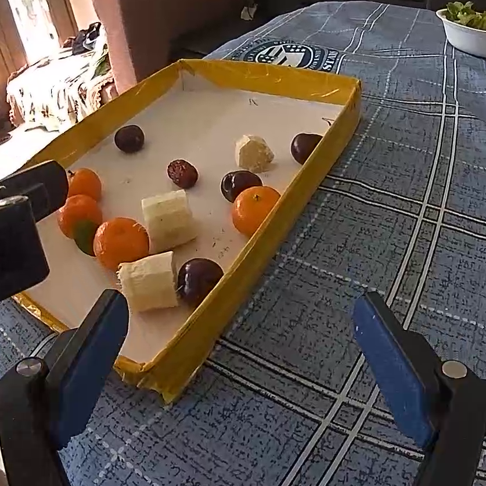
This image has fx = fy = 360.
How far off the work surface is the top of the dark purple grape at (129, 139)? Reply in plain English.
Its top is 25 millimeters up.
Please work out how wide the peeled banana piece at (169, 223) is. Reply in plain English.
31 millimeters
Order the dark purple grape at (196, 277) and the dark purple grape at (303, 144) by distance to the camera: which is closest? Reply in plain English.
The dark purple grape at (196, 277) is closer to the camera.
